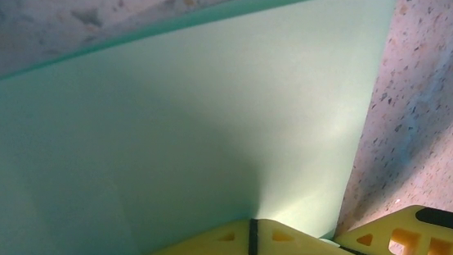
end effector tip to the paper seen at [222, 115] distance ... 4.7 centimetres
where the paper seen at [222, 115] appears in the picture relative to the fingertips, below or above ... above
